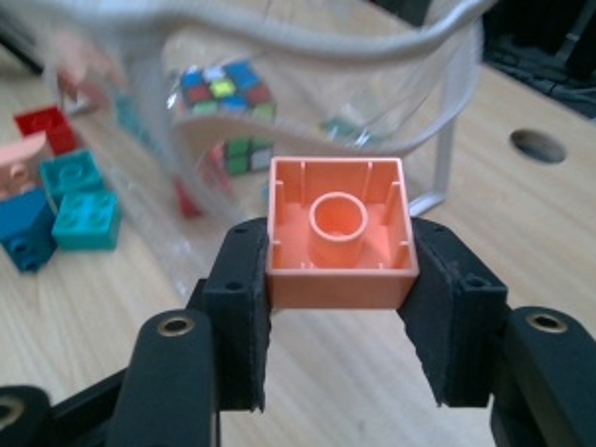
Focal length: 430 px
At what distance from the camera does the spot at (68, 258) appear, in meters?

0.260 m

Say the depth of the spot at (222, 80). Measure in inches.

11.7 in

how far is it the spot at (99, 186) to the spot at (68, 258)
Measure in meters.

0.049 m

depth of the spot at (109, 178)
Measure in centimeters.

30.7 cm

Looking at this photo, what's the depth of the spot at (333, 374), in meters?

0.227 m

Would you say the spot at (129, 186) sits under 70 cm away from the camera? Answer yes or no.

Yes

